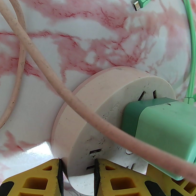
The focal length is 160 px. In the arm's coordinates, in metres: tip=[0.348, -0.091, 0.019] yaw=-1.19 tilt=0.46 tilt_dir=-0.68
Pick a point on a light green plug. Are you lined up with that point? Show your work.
Light green plug: pixel (168, 130)
Spot straight below the gripper: (69, 160)
Gap right in the image ≈ 0.028 m
Gap up in the image ≈ 0.034 m
Image right, in the arm's axes = (cos(yaw), sin(yaw)) = (cos(-1.19), sin(-1.19)) = (0.372, -0.928)
Image up, in the arm's axes = (-sin(yaw), cos(yaw)) = (0.928, 0.372)
Move = gap right * image right + gap up * image up = 0.028 * (0.372, -0.928) + 0.034 * (0.928, 0.372) = (0.042, -0.013) m
Target = tip + move = (0.348, -0.091) + (0.042, -0.013) = (0.390, -0.104) m
Distance to move = sqrt(0.042^2 + (-0.013)^2) = 0.044 m
Lined up (within 0.02 m)? 0.044 >= 0.02, so no
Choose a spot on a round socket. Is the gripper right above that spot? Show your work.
Round socket: pixel (120, 92)
Spot straight below the gripper: (69, 160)
Gap right in the image ≈ 0.023 m
Gap up in the image ≈ 0.044 m
Image right, in the arm's axes = (cos(yaw), sin(yaw)) = (cos(-1.19), sin(-1.19)) = (0.372, -0.928)
Image up, in the arm's axes = (-sin(yaw), cos(yaw)) = (0.928, 0.372)
Move = gap right * image right + gap up * image up = 0.023 * (0.372, -0.928) + 0.044 * (0.928, 0.372) = (0.049, -0.005) m
Target = tip + move = (0.348, -0.091) + (0.049, -0.005) = (0.397, -0.096) m
Distance to move = sqrt(0.049^2 + (-0.005)^2) = 0.049 m
Lined up (within 0.02 m)? 0.049 >= 0.02, so no
